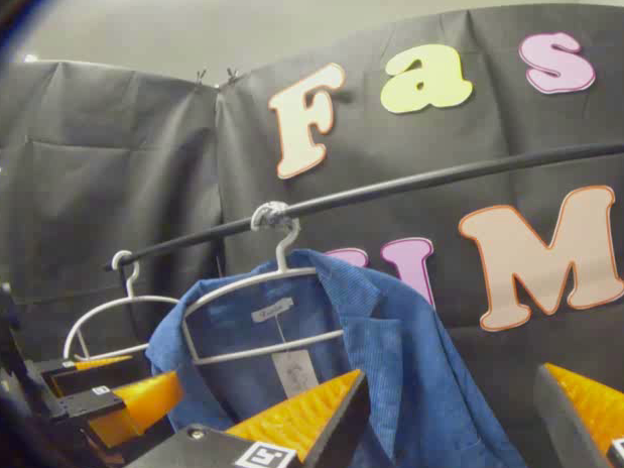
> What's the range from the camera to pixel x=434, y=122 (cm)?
Approximately 68.6 cm
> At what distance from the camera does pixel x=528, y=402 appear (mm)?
Approximately 539 mm
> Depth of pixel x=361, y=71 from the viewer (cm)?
Approximately 80.6 cm
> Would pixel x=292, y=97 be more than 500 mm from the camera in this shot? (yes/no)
Yes
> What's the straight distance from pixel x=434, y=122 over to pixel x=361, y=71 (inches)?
Approximately 11.8 in
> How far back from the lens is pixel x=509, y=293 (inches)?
Approximately 22.5 in
